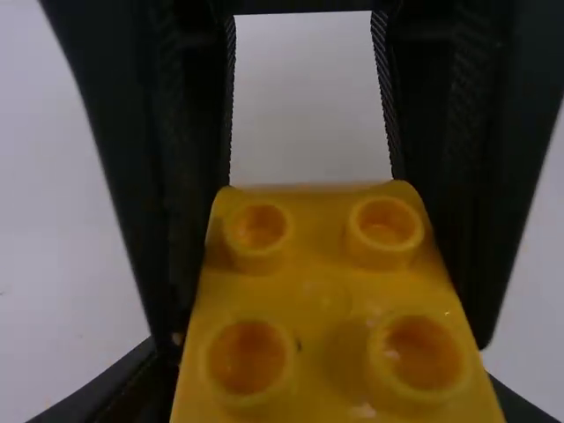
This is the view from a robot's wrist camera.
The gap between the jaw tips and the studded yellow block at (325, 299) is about 45 millimetres.
